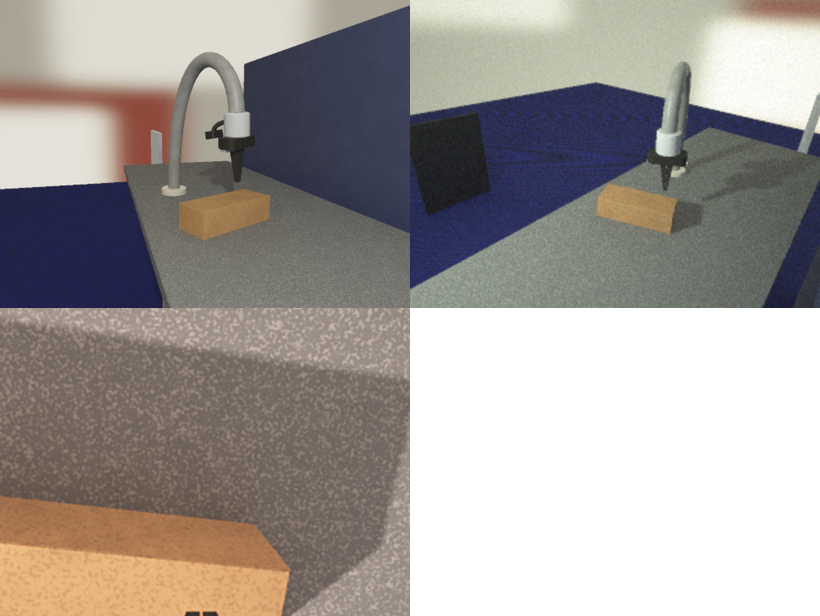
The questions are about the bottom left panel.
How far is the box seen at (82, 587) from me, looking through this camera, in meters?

about 0.150m

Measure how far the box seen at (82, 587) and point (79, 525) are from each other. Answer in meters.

about 0.036m

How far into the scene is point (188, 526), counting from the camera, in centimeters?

about 20.1cm

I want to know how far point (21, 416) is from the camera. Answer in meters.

about 0.202m

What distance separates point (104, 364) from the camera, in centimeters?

about 20.3cm

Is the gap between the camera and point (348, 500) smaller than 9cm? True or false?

false

